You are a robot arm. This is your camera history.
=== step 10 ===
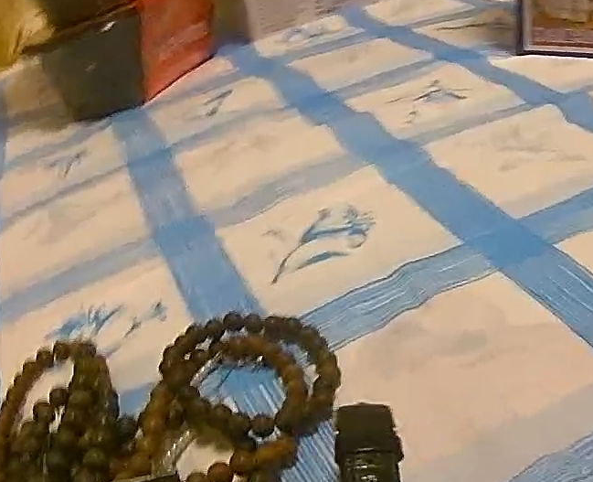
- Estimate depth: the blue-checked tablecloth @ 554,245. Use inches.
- 10.3in
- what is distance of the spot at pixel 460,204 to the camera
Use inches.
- 11.9in
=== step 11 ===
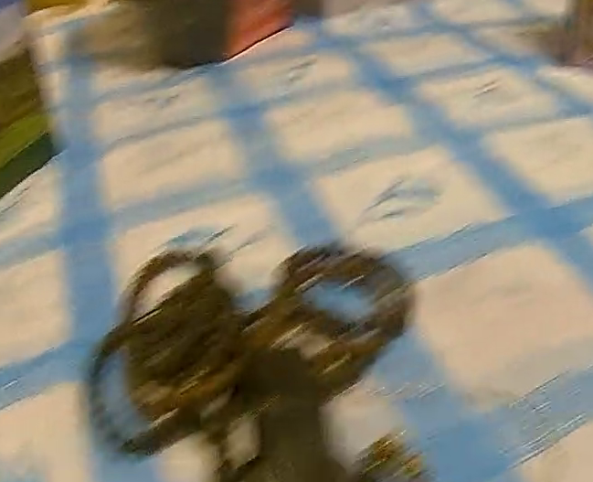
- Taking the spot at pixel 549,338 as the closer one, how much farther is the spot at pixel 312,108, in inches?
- 8.4in
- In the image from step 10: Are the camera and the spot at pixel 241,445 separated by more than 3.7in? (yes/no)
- Yes
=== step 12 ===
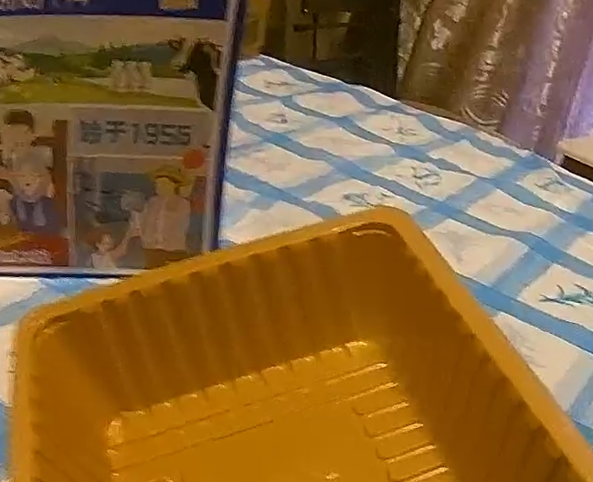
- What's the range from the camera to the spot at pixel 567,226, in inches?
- 25.5in
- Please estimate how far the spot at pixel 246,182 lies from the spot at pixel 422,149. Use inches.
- 9.9in
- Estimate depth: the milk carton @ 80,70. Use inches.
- 16.1in
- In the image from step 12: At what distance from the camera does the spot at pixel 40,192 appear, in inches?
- 17.3in
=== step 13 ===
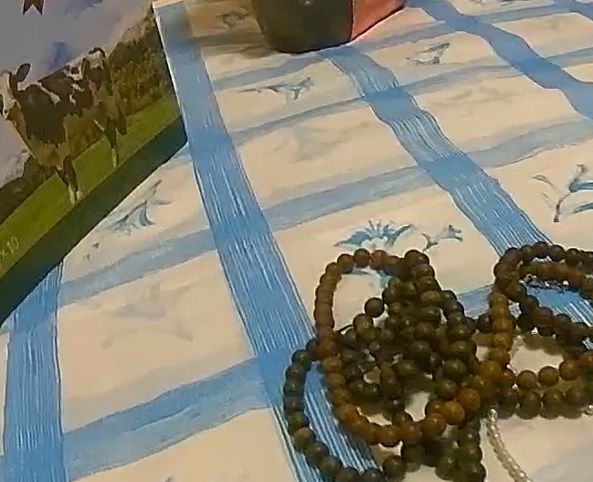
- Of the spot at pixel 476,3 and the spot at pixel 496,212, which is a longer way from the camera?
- The spot at pixel 476,3
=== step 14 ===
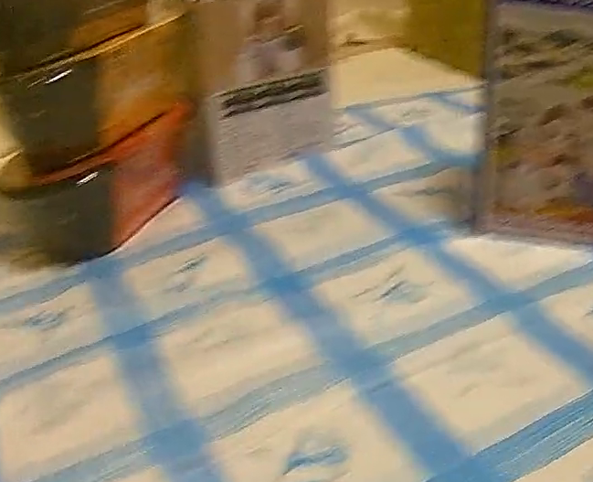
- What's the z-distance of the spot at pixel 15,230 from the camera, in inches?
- 23.8in
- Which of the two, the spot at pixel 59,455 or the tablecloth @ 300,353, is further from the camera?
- The tablecloth @ 300,353
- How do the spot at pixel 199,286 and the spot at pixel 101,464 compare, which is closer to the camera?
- The spot at pixel 101,464
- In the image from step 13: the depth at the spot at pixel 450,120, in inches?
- 15.9in
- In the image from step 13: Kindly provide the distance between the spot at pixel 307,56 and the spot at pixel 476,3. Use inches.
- 7.0in
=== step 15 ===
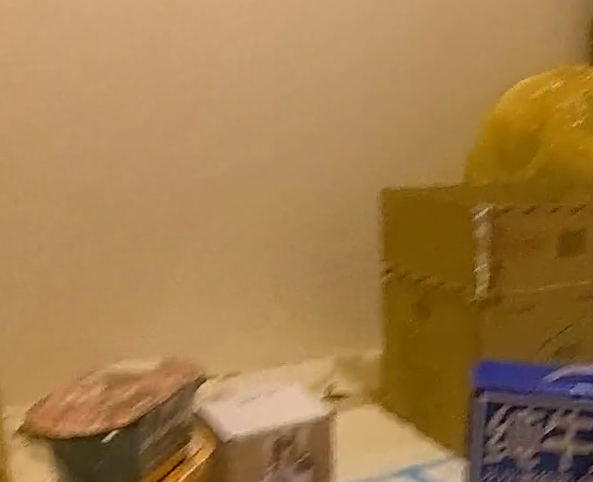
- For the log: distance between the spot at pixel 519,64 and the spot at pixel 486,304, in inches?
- 33.3in
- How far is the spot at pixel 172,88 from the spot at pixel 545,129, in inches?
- 29.7in
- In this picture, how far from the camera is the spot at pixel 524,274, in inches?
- 37.7in
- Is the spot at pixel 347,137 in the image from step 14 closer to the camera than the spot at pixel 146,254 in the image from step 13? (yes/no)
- No
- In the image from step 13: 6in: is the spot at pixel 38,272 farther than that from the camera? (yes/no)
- Yes
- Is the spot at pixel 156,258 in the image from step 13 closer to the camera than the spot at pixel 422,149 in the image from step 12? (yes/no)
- Yes
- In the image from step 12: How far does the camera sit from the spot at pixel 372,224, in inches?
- 13.9in
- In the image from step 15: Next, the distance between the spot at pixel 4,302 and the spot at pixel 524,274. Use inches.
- 34.3in
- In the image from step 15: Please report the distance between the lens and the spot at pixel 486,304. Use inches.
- 37.0in
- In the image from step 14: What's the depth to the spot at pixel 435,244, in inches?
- 19.8in
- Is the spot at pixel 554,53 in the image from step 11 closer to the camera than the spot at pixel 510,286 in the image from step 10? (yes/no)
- No
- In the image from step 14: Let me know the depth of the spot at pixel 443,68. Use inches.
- 37.5in
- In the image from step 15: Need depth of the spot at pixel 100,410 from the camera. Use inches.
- 23.1in
